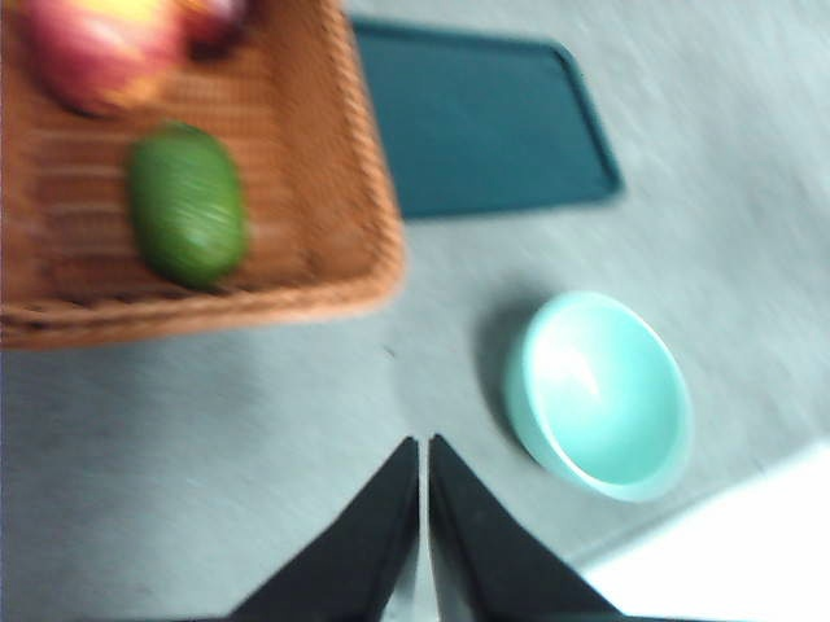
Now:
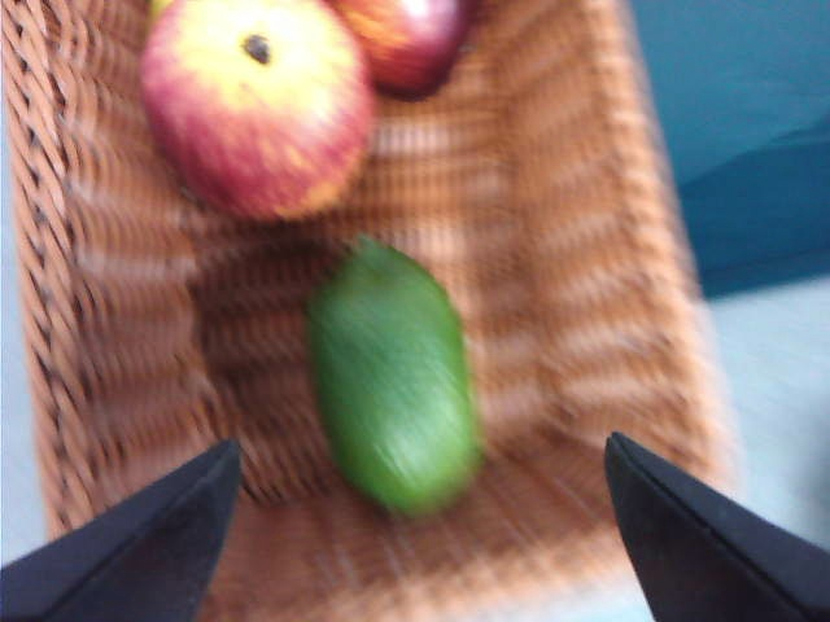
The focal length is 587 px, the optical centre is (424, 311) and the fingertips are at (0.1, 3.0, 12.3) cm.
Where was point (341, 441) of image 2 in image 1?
[145, 219]
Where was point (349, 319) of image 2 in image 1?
[160, 150]
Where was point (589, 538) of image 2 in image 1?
[318, 288]
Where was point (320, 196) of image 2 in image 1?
[142, 87]
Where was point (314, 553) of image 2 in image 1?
[123, 284]
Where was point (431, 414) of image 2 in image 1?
[211, 206]
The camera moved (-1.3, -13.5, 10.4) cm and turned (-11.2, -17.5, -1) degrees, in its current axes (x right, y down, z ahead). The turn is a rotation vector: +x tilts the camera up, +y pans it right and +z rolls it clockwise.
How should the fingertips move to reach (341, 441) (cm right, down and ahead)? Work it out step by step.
Match in image 1: (145, 219)
Lens distortion: small
Without the rotation = (145, 219) rotated by (11.2, 17.5, 1) degrees = (337, 106)
Shift in y = 106 − 441 = -335 px
Pixels from centre = 106 − 311 = -205 px
Depth = (focal length × move down − pixels from centre × move ahead) ÷ shift = (587 × (-13.5) − (-205) × 10.4) ÷ (-335) = (-7924.5 − (-2132)) ÷ (-335) = -5792.5 ÷ (-335) = 17.3 cm
Right of the camera = (x − centre x) × depth ÷ focal length = (341 − 424) × 17.3 ÷ 587 = -2.4 cm
Down from the camera = (y − centre y) × depth ÷ focal length = (441 − 311) × 17.3 ÷ 587 = 3.8 cm
Offset = (right, down, depth) − fingertips = (-2.4, 3.8, 17.3) − (0.1, 3.0, 12.3) = (-2.5, 0.8, 5.0) cm
Between the fingers? no
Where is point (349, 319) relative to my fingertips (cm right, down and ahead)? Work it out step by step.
Match in image 1: (160, 150)
Lens distortion: small
Without the rotation = (160, 150) rotated by (11.2, 17.5, 1) degrees = (348, 34)
Shift in y = 34 − 319 = -285 px
Pixels from centre = 34 − 311 = -277 px
Depth = (focal length × move down − pixels from centre × move ahead) ÷ shift = (587 × (-13.5) − (-277) × 10.4) ÷ (-285) = (-7924.5 − (-2880.8)) ÷ (-285) = -5043.7 ÷ (-285) = 17.7 cm
Right of the camera = (x − centre x) × depth ÷ focal length = (349 − 424) × 17.7 ÷ 587 = -2.3 cm
Down from the camera = (y − centre y) × depth ÷ focal length = (319 − 311) × 17.7 ÷ 587 = 0.2 cm
Offset = (right, down, depth) − fingertips = (-2.3, 0.2, 17.7) − (0.1, 3.0, 12.3) = (-2.4, -2.8, 5.4) cm
Between the fingers? no
